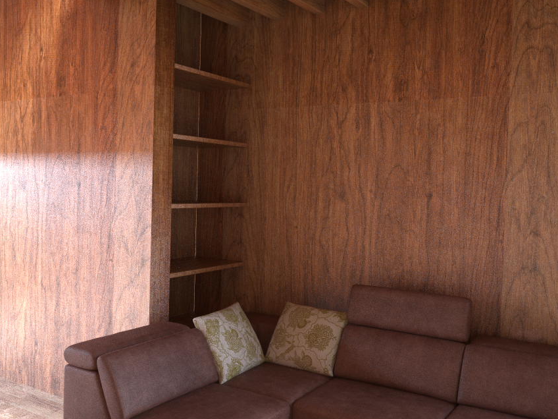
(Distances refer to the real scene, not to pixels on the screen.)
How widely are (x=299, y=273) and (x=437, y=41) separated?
154cm

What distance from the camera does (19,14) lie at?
362 cm

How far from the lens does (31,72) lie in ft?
11.7

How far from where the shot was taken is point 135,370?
2490 mm

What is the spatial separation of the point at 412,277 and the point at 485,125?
0.88m

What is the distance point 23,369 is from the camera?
12.0 feet

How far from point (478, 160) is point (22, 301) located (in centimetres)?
282

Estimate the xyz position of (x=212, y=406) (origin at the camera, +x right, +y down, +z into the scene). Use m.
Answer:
(-0.29, 0.85, 2.52)

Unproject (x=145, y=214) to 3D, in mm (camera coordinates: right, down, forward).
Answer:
(-702, 26, 3066)

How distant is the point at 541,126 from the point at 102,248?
93.1 inches

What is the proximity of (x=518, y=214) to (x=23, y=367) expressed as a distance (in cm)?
303

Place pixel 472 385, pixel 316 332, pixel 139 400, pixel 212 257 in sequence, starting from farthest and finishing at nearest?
1. pixel 212 257
2. pixel 316 332
3. pixel 472 385
4. pixel 139 400

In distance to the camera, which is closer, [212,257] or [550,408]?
[550,408]

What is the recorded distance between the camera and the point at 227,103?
3.81 m

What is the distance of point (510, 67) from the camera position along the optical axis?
2866 mm

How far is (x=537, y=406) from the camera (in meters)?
2.48

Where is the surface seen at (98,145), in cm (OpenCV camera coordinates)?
(-100, -35, 325)

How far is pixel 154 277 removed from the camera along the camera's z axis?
3079 mm

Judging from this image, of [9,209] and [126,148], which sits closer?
[126,148]

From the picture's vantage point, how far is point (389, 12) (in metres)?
3.20

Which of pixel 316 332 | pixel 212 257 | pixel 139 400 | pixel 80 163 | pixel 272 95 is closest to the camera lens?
pixel 139 400

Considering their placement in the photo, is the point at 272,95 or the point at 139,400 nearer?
the point at 139,400

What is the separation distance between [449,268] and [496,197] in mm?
441
